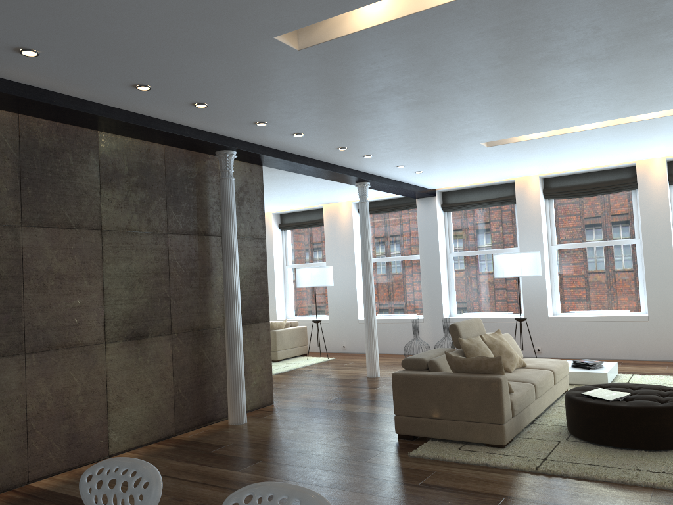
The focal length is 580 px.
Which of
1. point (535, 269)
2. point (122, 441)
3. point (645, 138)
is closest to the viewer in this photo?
point (122, 441)

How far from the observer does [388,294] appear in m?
11.5

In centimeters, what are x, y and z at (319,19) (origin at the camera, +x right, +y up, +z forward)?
(-10, 139, 347)

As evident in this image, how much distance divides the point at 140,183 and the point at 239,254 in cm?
151

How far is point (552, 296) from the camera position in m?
9.83

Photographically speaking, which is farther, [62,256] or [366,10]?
[62,256]

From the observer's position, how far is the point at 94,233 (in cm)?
514

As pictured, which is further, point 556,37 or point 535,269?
point 535,269

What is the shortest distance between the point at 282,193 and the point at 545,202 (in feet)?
14.7

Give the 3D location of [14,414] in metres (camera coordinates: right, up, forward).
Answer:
(-2.46, -1.24, 4.45)

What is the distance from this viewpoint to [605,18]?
3.66 metres

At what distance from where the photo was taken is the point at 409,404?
5141 millimetres

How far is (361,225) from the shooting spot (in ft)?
28.6

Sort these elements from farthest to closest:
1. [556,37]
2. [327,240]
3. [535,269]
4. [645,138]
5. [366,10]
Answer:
1. [327,240]
2. [535,269]
3. [645,138]
4. [556,37]
5. [366,10]

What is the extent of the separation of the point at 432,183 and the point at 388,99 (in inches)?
193

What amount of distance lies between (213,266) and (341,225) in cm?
561

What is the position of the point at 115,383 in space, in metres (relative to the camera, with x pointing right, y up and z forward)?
(-1.98, -1.17, 5.21)

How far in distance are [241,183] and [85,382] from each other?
2867mm

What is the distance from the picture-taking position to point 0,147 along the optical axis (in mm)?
4507

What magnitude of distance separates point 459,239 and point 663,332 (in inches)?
143

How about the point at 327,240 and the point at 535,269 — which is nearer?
the point at 535,269

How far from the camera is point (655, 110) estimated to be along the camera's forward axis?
5931 mm

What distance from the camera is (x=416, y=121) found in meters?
5.85
